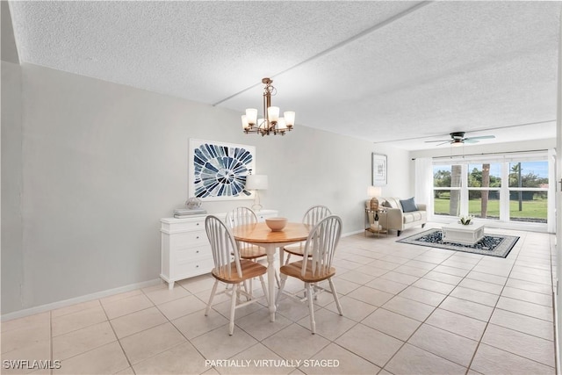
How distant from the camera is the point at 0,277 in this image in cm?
234

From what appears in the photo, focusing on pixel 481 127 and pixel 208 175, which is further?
pixel 481 127

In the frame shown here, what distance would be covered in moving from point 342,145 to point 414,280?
345 centimetres

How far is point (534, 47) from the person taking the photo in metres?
2.17

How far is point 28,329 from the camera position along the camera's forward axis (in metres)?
2.23

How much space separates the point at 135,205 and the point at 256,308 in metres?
1.87

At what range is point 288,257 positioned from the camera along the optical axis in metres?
3.07

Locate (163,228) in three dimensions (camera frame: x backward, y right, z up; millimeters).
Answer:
(-3195, -1447, -509)

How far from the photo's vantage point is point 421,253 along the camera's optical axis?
15.1ft

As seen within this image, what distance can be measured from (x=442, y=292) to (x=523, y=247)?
3.44 meters

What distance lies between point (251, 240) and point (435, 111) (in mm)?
3631

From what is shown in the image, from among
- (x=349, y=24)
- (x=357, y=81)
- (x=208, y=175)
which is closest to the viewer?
(x=349, y=24)

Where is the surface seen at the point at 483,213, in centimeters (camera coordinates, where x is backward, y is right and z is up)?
(-751, 587, -76)

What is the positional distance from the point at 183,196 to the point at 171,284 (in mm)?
1117

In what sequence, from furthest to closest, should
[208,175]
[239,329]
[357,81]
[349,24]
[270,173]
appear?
1. [270,173]
2. [208,175]
3. [357,81]
4. [239,329]
5. [349,24]

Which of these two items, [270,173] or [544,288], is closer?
[544,288]

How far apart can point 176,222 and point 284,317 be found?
1.65 metres

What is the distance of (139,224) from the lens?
123 inches

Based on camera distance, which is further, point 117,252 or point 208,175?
point 208,175

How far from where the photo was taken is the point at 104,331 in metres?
2.21

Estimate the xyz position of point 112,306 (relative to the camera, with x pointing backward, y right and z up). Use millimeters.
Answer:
(-2650, -1722, -1223)

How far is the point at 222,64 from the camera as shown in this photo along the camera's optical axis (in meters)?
2.49

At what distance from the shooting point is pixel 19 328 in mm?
2254
